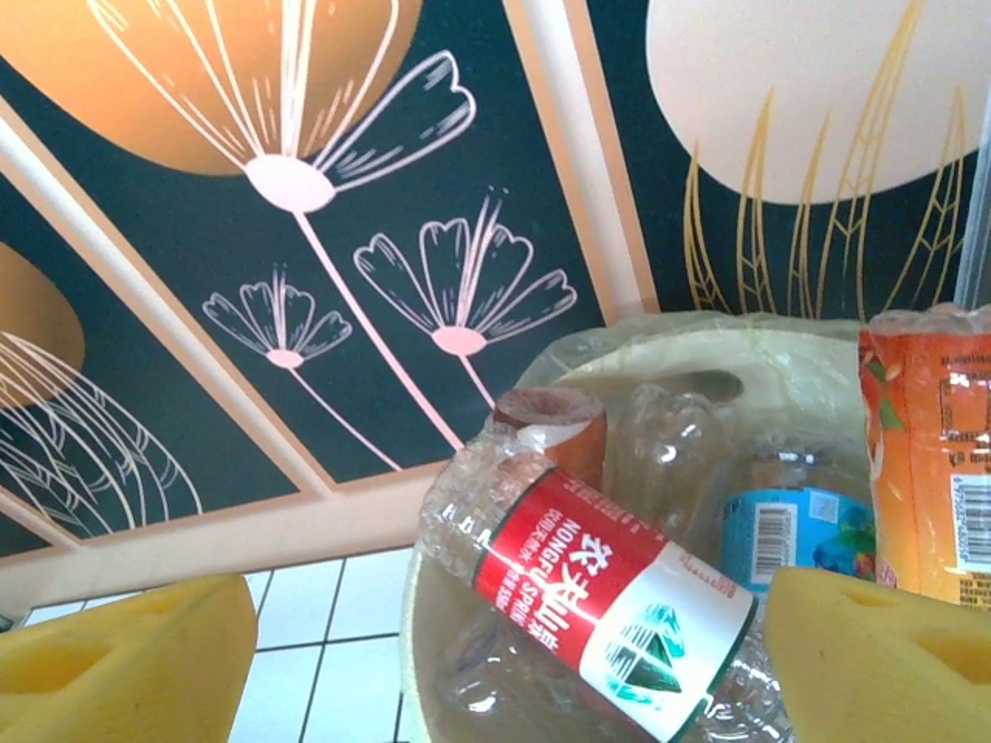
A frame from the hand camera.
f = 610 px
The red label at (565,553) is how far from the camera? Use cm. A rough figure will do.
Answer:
22 cm
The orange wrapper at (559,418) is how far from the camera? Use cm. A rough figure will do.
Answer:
29 cm
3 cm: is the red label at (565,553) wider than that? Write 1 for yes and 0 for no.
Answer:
1
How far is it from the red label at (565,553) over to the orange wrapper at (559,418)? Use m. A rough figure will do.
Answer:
0.08 m
